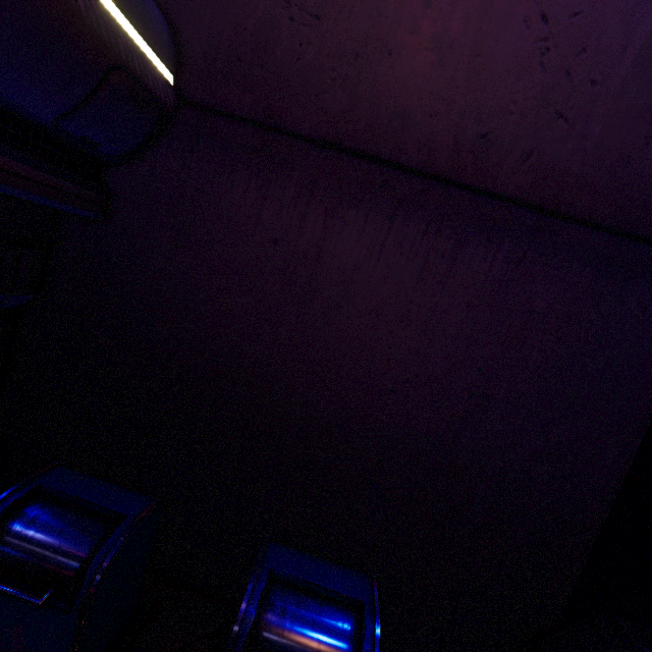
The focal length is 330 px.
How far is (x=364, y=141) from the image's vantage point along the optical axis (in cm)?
254

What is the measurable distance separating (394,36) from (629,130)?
6.08 feet

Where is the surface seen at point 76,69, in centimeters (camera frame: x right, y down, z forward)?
(-142, -146, 185)

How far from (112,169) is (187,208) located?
2.33 feet

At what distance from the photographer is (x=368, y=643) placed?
1.88m

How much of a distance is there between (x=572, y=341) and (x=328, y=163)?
7.75ft

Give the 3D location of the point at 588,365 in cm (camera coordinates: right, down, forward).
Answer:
(206, 31, 256)

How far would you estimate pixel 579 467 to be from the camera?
8.66ft

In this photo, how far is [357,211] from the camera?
258cm

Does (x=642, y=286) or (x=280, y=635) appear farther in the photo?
(x=642, y=286)

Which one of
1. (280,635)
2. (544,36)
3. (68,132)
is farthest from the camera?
(544,36)

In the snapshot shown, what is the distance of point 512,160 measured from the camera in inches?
96.7

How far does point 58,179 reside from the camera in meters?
2.25

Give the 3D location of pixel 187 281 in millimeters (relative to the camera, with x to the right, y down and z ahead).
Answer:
(-1159, -372, 2736)

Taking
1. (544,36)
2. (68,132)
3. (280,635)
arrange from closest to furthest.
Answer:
(280,635), (68,132), (544,36)

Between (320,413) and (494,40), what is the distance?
10.3ft

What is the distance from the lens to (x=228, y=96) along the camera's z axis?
101 inches

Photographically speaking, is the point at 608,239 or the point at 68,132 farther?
the point at 608,239

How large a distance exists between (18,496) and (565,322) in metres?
3.99

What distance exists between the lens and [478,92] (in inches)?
95.6

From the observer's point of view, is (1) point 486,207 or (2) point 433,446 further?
(2) point 433,446

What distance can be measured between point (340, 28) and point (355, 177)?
1095 millimetres

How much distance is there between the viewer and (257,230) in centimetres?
265
